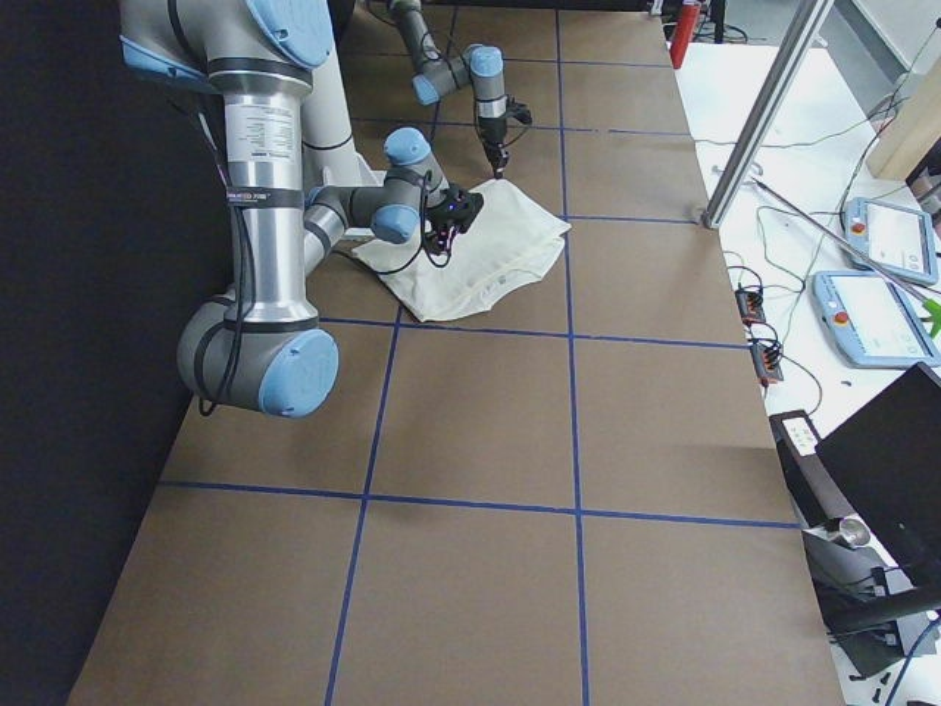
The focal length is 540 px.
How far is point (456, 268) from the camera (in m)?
1.345
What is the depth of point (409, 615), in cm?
90.5
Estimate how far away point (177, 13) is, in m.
0.602
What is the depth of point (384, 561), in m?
0.956
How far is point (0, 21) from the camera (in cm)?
67.6
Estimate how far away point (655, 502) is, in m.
1.014
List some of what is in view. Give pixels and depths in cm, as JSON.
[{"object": "black monitor", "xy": [884, 461], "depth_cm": 86.8}, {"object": "red cylinder", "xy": [688, 21], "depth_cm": 196.6}, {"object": "metal reacher grabber stick", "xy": [921, 284], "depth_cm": 144.9}, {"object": "small black electronics box", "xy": [749, 302], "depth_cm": 137.7}, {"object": "black device with steel cup", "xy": [862, 594], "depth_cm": 97.8}]
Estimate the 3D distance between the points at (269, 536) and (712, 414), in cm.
89.5
